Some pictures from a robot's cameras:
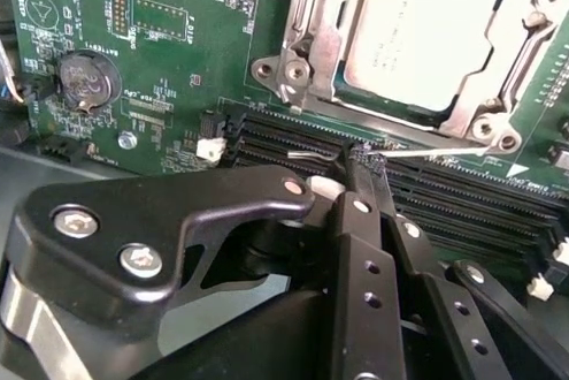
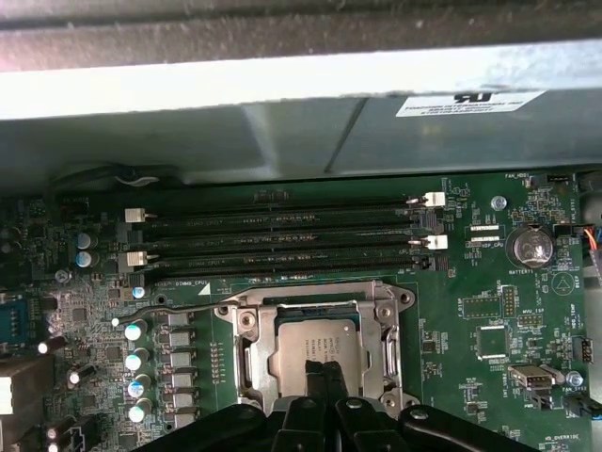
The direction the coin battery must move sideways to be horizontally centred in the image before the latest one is right.
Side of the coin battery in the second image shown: right.
